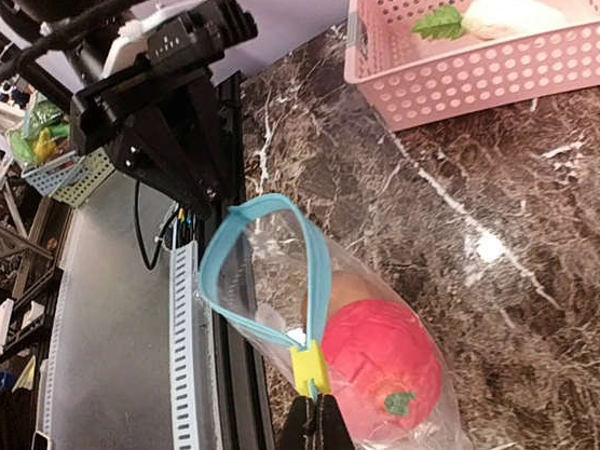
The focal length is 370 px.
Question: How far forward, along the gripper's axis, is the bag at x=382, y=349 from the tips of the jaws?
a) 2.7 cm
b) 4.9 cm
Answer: b) 4.9 cm

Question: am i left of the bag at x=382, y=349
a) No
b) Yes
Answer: b) Yes

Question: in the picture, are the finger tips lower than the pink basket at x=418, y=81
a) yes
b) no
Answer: a) yes

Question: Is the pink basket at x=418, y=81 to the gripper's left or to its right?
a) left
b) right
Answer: b) right

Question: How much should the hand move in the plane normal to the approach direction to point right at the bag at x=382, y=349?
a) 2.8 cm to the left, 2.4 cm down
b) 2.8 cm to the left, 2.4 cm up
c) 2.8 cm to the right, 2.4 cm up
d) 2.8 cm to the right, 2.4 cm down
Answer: d) 2.8 cm to the right, 2.4 cm down

